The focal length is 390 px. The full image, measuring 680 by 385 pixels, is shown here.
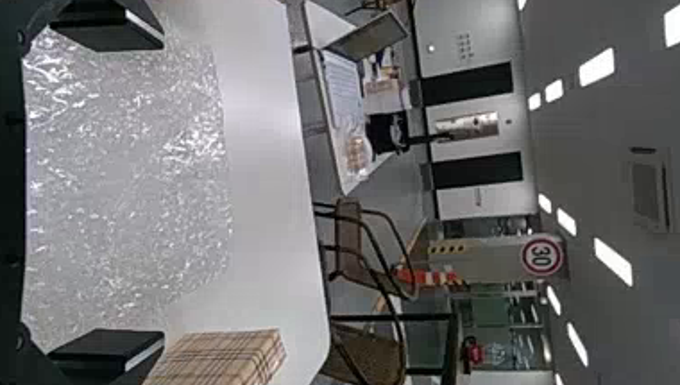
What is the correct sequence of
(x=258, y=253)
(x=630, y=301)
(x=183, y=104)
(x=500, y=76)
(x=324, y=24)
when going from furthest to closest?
1. (x=500, y=76)
2. (x=630, y=301)
3. (x=324, y=24)
4. (x=258, y=253)
5. (x=183, y=104)

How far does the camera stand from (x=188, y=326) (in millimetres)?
387

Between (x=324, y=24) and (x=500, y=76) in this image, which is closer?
(x=324, y=24)

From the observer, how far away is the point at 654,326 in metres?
3.783

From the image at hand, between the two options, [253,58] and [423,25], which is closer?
[253,58]

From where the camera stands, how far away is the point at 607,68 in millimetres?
4196

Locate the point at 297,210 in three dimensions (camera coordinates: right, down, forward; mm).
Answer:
(-69, 30, 651)

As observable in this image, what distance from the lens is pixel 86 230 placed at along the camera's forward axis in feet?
0.906

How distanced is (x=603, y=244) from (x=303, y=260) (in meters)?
5.564

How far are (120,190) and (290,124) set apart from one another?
1.272 ft

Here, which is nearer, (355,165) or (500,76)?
(355,165)

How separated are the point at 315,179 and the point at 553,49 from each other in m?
5.555

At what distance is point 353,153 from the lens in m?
1.275

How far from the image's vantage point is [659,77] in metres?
3.146

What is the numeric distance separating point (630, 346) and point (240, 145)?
5618 millimetres

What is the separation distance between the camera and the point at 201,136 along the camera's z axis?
391mm

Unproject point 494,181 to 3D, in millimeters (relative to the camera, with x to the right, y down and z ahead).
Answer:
(3693, -258, 9146)

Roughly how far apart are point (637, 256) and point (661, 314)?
0.606m

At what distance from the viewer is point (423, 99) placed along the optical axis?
941.9cm

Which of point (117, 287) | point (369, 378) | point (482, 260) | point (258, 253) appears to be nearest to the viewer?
point (117, 287)

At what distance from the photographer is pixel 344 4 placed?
13.411 feet

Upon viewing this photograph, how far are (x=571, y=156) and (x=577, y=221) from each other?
103.6 cm

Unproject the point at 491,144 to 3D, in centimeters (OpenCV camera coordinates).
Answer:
(357.3, -114.4, 904.7)
